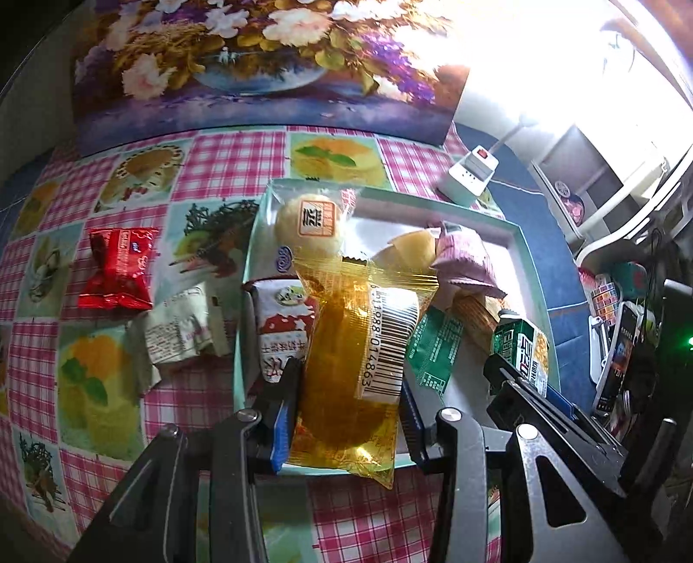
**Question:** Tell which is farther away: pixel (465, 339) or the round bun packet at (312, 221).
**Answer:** Pixel (465, 339)

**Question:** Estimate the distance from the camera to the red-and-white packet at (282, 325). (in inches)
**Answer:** About 6.4 inches

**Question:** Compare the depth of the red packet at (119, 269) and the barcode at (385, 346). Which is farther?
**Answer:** The red packet

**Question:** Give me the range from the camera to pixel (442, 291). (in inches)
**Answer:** About 8.1 inches

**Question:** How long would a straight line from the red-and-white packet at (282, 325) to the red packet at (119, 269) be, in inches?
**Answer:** About 5.6 inches

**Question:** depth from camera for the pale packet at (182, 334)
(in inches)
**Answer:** About 6.4 inches

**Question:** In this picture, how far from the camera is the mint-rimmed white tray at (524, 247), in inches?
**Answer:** About 10.5 inches

